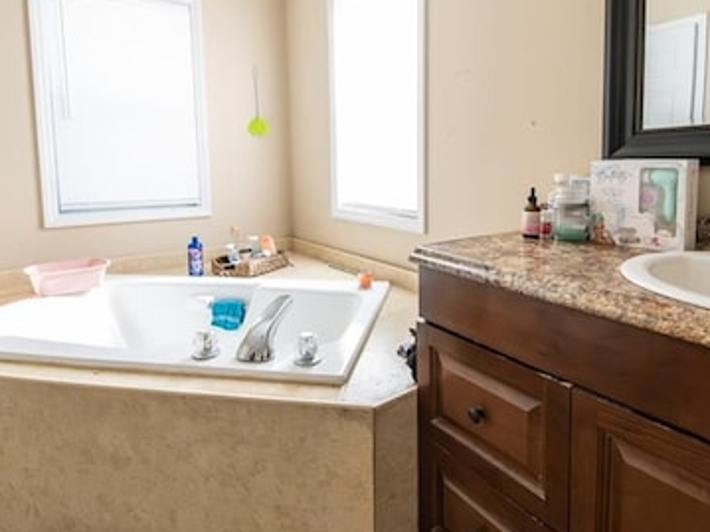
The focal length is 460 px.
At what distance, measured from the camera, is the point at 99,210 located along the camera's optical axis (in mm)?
2433

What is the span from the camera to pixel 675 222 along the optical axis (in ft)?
3.29

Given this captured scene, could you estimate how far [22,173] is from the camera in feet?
7.27

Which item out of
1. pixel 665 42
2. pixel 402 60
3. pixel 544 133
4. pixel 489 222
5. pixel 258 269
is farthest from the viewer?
pixel 258 269

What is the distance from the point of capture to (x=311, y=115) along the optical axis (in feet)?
8.49

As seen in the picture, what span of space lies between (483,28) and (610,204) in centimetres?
77

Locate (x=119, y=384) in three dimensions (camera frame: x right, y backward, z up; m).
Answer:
(-0.62, -1.31, -0.30)

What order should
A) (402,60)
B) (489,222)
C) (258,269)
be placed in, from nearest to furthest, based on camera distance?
(489,222) < (402,60) < (258,269)

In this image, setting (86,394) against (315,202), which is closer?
(86,394)

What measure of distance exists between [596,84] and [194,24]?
2.16 m

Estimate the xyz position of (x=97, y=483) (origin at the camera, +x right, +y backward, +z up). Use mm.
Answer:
(-710, -1417, -587)

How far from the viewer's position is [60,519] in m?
1.50

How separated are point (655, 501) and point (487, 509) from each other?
41cm

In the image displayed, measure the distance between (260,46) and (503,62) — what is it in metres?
1.75

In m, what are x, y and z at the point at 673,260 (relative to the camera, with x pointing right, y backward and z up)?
(0.67, -0.93, 0.02)

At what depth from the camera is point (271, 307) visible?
1.68 metres

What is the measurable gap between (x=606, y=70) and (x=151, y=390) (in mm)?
1464

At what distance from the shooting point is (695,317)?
63 cm

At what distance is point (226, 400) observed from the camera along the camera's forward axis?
1.24m

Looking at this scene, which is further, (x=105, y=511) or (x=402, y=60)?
(x=402, y=60)

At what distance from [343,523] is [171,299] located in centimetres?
137

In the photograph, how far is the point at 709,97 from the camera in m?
0.96

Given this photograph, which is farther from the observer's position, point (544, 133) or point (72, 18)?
point (72, 18)
